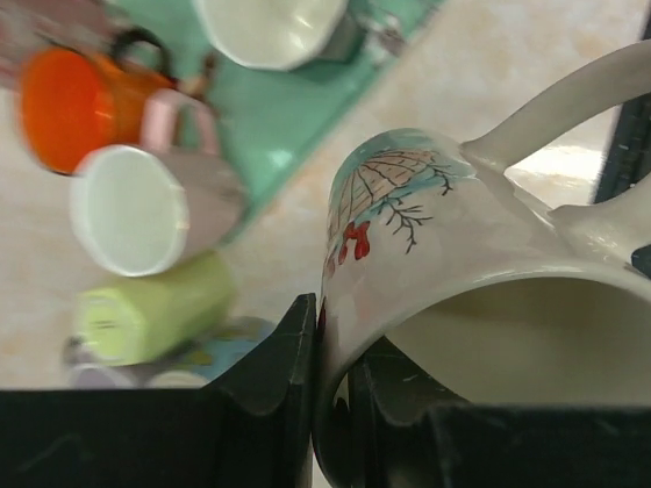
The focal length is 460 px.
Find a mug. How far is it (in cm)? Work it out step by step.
Pixel: (81, 99)
Edges: (22, 129), (169, 56)
Size in the image = √((169 − 22)² + (129 − 56)²) = 164 px
Actual size ≈ 11.9 cm
Depth = focal length × actual size ÷ size in the image = 460 × 11.9 ÷ 164 = 33.4 cm
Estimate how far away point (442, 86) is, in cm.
32.1
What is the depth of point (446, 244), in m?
0.10
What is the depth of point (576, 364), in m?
0.13
